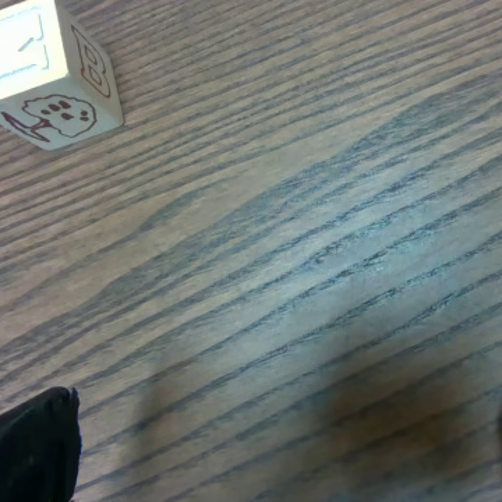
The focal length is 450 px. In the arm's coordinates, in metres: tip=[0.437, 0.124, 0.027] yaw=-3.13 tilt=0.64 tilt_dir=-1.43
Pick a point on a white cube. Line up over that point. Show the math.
White cube: pixel (38, 74)
Going straight down, the gripper lands at: (330, 396)
Gap right in the image ≈ -0.081 m
Gap up in the image ≈ 0.087 m
Image right, in the arm's axes = (cos(yaw), sin(yaw)) = (cos(-3.13), sin(-3.13)) = (-1.000, -0.012)
Image up, in the arm's axes = (-sin(yaw), cos(yaw)) = (0.012, -1.000)
Move = gap right · image right + gap up · image up = -0.081 · (-1.000, -0.012) + 0.087 · (0.012, -1.000) = (0.082, -0.086) m
Goal = tip + move = (0.437, 0.124) + (0.082, -0.086) = (0.519, 0.038) m
Length of the move = √(0.082² + (-0.086)²) = 0.119 m
Lined up already (within 0.02 m)? 0.119 ≥ 0.02, so no
